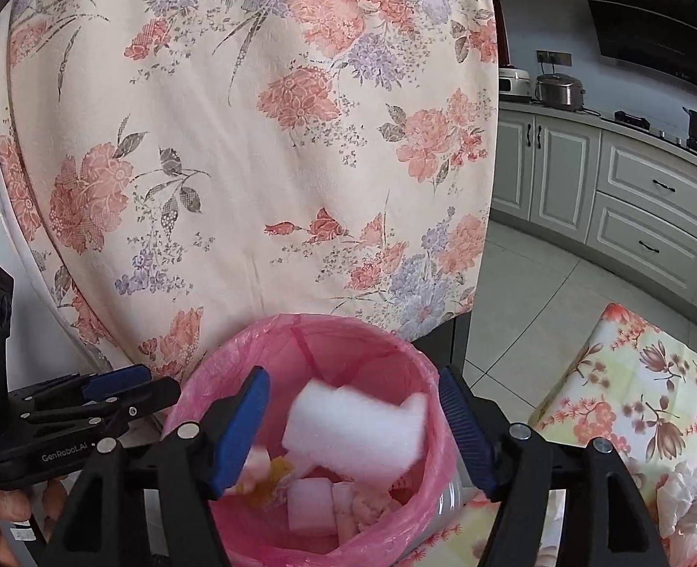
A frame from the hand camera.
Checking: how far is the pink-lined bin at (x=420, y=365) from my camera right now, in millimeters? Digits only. 229
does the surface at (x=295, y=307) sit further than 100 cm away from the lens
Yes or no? No.
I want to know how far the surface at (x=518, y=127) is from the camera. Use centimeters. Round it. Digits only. 131
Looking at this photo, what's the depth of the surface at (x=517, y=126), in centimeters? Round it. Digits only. 131
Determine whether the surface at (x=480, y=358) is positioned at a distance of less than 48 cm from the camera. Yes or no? No.
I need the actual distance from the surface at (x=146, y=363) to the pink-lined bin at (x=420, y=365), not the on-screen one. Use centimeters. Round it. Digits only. 27
